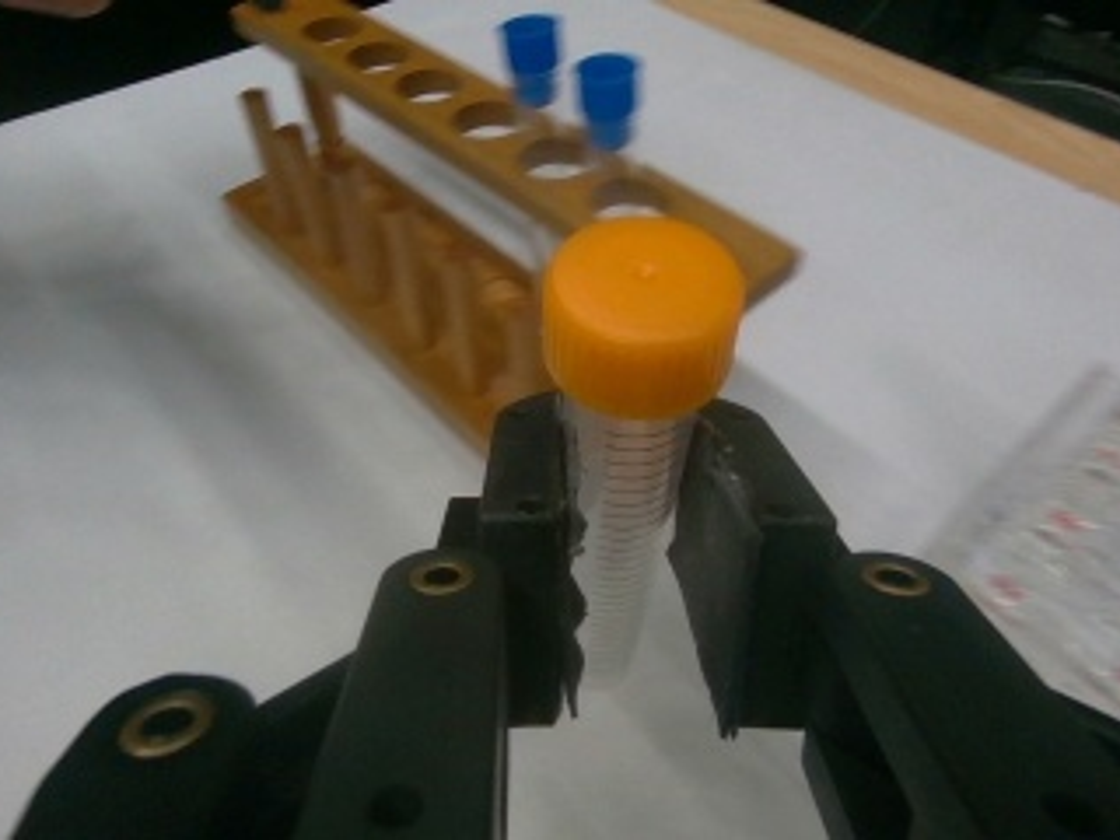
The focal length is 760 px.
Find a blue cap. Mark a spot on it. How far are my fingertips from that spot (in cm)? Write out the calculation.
Where the fingertips would meet: at (608, 463), depth ≈ 11.2 cm
Blue cap: at (603, 71), depth ≈ 18.2 cm
Ahead = object depth - fingertip depth = 18.2 - 11.2 = 7.0 cm
Right of the fingertips ≈ 0.4 cm
Down from the fingertips ≈ -9.0 cm
Straight-line distance = sqrt(ahead^2 + right^2 + down^2) = sqrt(7.0^2 + 0.4^2 + (-9.0)^2) = 11.4 cm
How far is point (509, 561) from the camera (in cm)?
7.5
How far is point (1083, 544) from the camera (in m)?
0.156
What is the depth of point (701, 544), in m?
0.088
